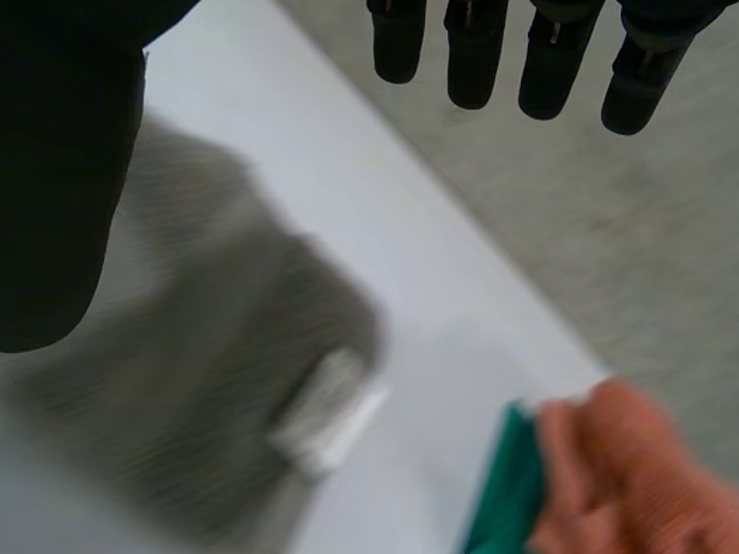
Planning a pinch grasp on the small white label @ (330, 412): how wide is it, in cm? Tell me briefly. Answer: From the image, the width of the small white label @ (330, 412) is estimated at 4.1 centimeters.
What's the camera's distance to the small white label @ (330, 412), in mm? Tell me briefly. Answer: The small white label @ (330, 412) appears at a camera distance of 300 millimeters.
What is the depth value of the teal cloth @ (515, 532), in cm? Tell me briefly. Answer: Seen from the camera, the teal cloth @ (515, 532) lies at a depth of 28.5 centimeters.
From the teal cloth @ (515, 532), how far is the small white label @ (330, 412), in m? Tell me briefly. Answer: The 3D distance between the teal cloth @ (515, 532) and the small white label @ (330, 412) comes to 0.115 meters.
